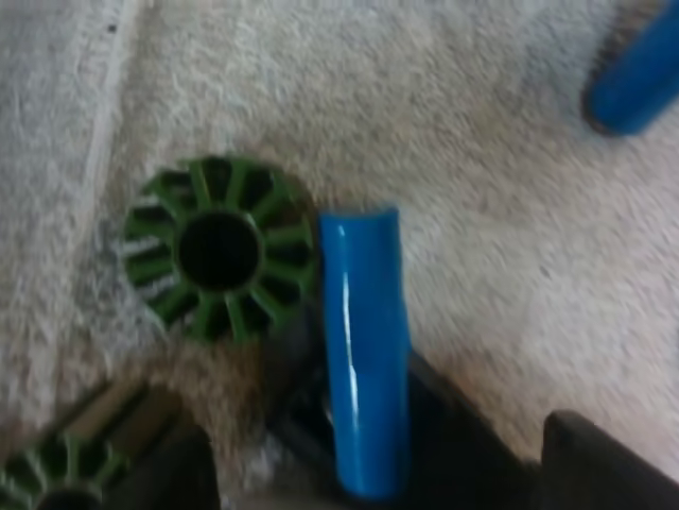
Estimate the distance from the camera to point x=554, y=353.
=> 17.9 cm
please estimate depth for point x=74, y=134
=> 17.1 cm
Which one is closer to the lens, point x=157, y=283 or point x=108, y=160, in this image?
=> point x=157, y=283
Distance, point x=245, y=70 to point x=108, y=160?
=> 4.3 cm
For this image, determine the depth of point x=512, y=250.
=> 17.6 cm
In the actual world, point x=74, y=134 is how far from point x=554, y=353?
=> 14.2 cm
What's the depth to point x=267, y=68?
=> 17.0 cm
What's the z-distance of point x=245, y=70 from the camera?
=> 17.0 cm
